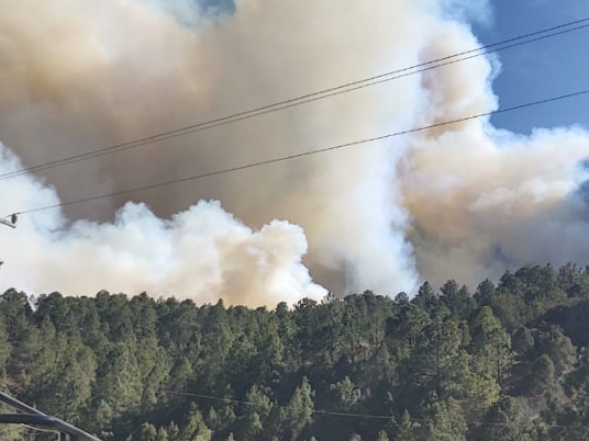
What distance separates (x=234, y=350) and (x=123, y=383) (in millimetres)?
8463

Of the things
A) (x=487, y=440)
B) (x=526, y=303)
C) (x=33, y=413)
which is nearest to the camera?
(x=33, y=413)

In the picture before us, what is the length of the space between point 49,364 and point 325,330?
696 inches

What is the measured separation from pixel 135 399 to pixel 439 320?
57.7 ft

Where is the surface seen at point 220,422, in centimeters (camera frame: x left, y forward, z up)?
(407, 5073, -1109)

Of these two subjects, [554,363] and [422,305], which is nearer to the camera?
[554,363]

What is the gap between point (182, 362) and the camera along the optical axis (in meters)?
57.0

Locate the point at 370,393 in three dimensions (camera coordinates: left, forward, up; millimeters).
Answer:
(-4231, 52555, -9685)

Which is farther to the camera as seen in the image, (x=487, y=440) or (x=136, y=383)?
(x=136, y=383)

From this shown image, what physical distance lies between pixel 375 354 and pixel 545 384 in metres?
11.3

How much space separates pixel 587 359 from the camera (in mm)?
33362

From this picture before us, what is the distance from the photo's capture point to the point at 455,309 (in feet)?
197

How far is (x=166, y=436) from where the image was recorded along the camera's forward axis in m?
46.3

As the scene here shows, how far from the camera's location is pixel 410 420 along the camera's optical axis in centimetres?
4510

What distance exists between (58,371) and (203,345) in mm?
13752

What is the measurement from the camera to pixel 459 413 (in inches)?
1705

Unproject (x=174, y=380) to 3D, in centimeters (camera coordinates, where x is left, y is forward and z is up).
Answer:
(725, 5566, -964)

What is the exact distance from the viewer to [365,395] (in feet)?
172

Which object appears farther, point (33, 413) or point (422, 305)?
point (422, 305)

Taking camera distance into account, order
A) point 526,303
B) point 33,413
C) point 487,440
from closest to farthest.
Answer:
point 33,413 → point 487,440 → point 526,303

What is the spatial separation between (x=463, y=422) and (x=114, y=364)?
2094 cm

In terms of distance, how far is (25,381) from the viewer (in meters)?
51.5

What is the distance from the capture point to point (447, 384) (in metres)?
46.3
